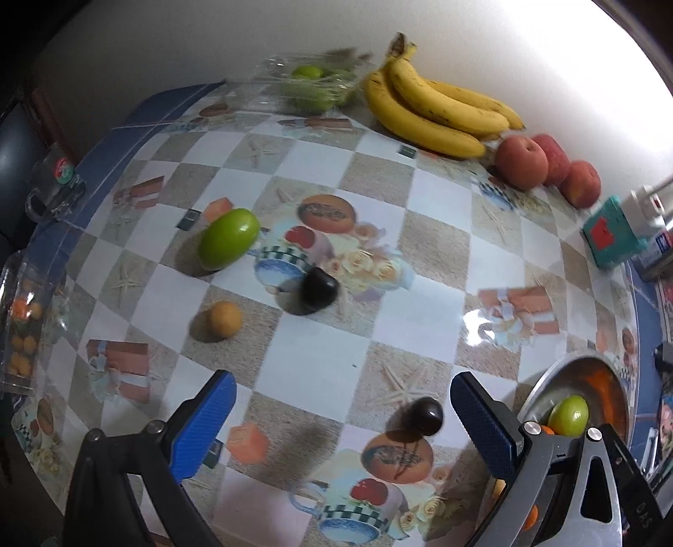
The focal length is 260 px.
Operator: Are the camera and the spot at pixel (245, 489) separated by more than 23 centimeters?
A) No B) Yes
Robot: A
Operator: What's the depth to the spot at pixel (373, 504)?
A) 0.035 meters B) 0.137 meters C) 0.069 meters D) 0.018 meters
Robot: B
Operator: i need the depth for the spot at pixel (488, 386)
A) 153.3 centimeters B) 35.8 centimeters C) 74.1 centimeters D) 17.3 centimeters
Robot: D
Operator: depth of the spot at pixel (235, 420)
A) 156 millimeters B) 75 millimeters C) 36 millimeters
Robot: A
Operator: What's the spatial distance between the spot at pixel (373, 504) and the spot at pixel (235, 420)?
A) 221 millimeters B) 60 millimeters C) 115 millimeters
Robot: C
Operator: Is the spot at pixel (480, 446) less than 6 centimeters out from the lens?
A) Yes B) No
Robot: B
